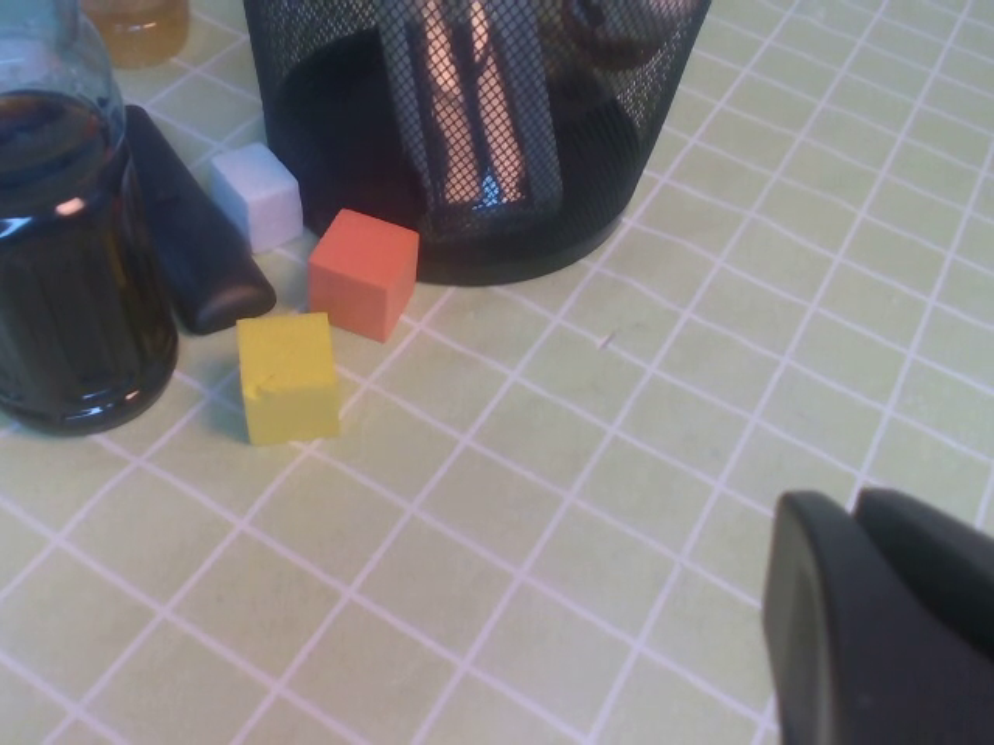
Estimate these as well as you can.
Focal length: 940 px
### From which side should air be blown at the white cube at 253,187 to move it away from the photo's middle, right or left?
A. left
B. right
B

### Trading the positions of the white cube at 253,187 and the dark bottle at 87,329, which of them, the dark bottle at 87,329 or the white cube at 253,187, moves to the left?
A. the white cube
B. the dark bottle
A

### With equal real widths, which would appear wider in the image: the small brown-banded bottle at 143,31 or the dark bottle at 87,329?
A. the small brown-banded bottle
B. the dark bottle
B

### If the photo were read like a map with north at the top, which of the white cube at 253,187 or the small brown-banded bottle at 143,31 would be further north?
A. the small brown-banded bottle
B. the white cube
A

